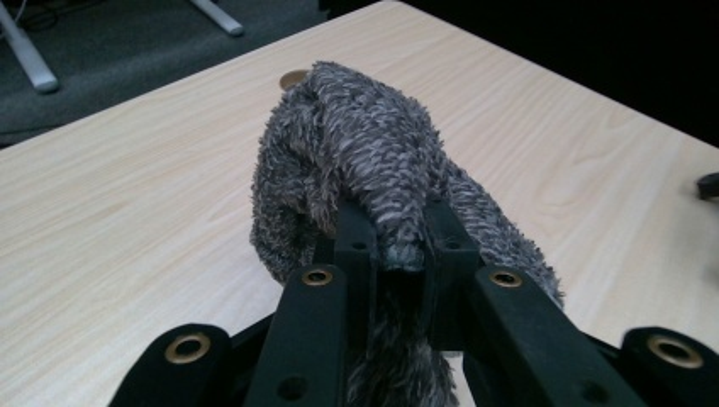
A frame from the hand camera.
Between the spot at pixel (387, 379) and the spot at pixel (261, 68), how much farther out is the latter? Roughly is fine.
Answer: 0.31 m.
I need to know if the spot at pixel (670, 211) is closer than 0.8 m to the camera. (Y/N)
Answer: Y.
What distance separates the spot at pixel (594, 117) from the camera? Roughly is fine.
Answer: 0.40 m.
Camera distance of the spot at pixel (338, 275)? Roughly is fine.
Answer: 0.07 m.
